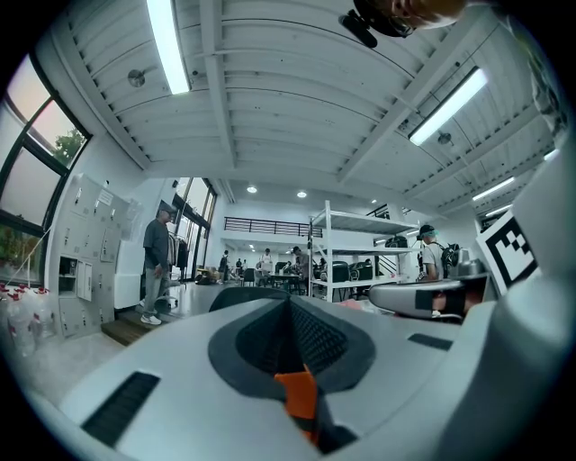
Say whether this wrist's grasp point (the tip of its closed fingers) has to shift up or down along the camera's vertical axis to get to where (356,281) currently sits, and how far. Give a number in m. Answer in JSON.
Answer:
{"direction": "down", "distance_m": 0.559}

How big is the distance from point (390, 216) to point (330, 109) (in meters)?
2.599

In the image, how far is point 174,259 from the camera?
107.57 inches

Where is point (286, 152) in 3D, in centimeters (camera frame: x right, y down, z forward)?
(-1.1, -123.2, 196.3)

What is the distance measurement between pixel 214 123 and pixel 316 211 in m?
5.045

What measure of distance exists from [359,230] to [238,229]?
4.399 m

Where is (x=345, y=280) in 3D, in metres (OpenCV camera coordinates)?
(0.692, 0.593, 1.509)

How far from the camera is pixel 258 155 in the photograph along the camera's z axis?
6.619 feet

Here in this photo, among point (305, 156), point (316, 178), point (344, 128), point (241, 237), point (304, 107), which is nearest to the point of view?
point (304, 107)

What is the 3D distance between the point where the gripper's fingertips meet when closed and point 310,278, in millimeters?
1931

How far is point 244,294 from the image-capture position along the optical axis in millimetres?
487

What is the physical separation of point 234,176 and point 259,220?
336.0cm

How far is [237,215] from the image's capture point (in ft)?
17.550

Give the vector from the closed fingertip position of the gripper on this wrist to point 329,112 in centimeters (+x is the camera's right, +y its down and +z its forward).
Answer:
(49.4, -145.2, 116.5)

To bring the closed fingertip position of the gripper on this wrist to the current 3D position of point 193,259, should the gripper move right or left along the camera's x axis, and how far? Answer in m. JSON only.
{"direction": "left", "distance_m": 3.548}

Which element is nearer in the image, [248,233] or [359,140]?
[359,140]

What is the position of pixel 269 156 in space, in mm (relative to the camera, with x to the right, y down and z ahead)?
(-289, -1217, 2040)

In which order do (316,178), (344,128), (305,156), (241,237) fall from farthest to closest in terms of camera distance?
1. (241,237)
2. (316,178)
3. (305,156)
4. (344,128)

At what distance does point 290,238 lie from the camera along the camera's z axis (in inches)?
219.25

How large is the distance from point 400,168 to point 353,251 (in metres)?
1.942

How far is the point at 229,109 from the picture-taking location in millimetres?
1223

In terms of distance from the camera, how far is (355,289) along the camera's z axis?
4.186m

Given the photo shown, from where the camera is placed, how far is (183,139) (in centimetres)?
153.4

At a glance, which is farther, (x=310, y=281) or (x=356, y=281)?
(x=310, y=281)

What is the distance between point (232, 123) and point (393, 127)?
200.1cm

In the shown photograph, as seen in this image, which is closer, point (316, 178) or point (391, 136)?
point (391, 136)

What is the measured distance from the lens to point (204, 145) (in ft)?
5.659
